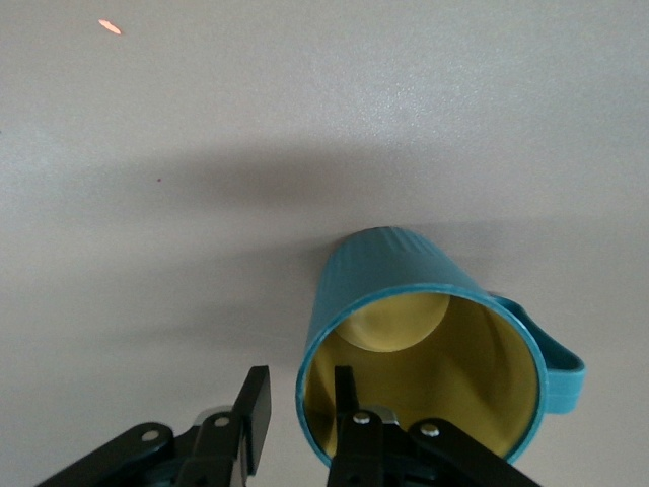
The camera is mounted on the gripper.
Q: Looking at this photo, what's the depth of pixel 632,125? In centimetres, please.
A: 19.6 cm
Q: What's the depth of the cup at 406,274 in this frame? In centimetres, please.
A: 13.5 cm
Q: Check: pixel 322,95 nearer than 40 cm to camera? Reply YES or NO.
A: YES
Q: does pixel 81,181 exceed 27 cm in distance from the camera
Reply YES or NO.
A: NO
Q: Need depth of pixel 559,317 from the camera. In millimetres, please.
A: 225 mm
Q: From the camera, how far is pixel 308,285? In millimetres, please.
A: 226 mm
